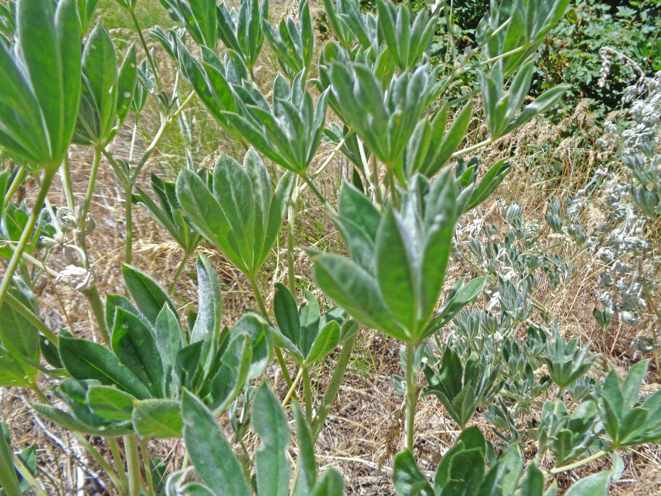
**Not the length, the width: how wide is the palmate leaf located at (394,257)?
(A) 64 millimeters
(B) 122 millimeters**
(A)

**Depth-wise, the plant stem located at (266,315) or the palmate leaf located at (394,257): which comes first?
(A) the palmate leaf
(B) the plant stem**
(A)

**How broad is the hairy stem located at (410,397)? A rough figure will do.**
4 millimeters

